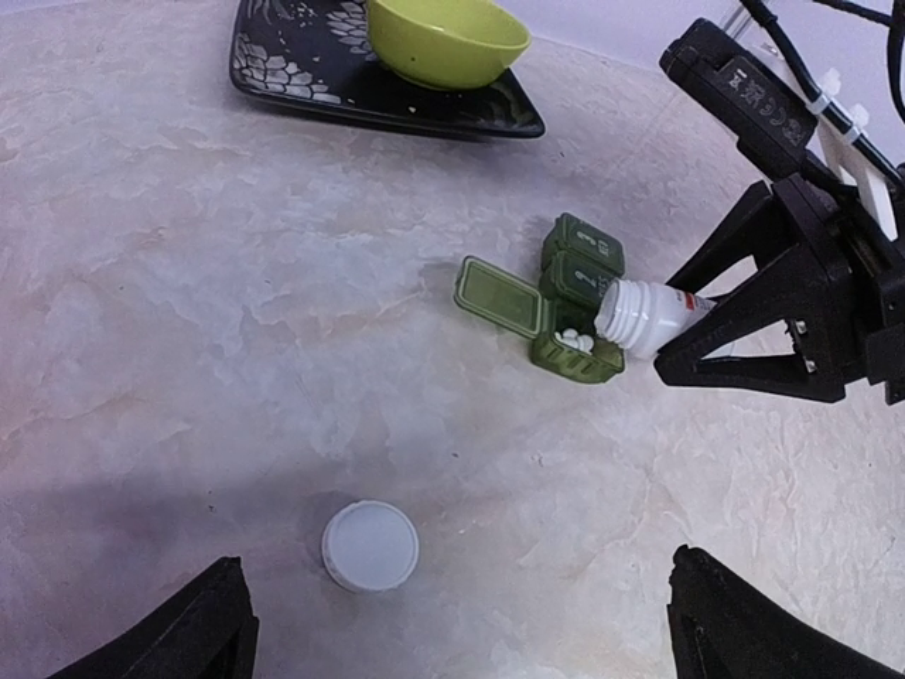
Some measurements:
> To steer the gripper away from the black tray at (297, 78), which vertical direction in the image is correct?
Down.
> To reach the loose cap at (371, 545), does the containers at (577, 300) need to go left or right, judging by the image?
Left.
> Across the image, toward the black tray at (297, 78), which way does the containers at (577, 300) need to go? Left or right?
Left.
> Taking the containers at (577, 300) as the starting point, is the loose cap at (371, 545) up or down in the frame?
Down.
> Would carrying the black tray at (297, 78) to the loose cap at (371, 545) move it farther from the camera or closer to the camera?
Closer.
